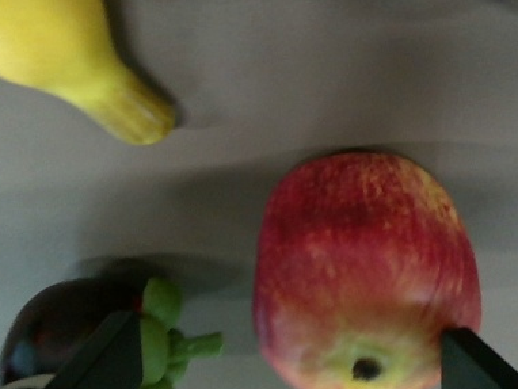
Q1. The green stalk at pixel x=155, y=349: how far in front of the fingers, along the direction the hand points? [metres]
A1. The forward offset of the green stalk at pixel x=155, y=349 from the gripper's fingertips along the gripper's pointing direction is 0.021 metres.

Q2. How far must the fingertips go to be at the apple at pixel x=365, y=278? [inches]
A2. The distance from the fingertips to the apple at pixel x=365, y=278 is 1.4 inches.

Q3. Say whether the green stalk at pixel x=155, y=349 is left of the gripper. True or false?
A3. True.

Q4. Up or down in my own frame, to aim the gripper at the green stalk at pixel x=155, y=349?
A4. To aim directly at the green stalk at pixel x=155, y=349, the end effector must shift, in its own frame, down.

